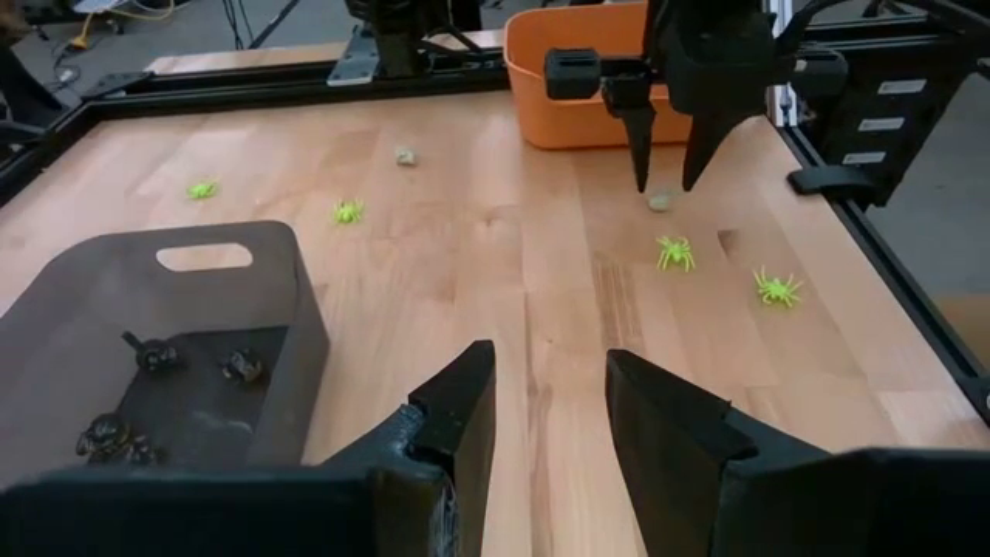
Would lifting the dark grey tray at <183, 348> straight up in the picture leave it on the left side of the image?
Yes.

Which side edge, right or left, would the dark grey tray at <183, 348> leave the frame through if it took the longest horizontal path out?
Right.

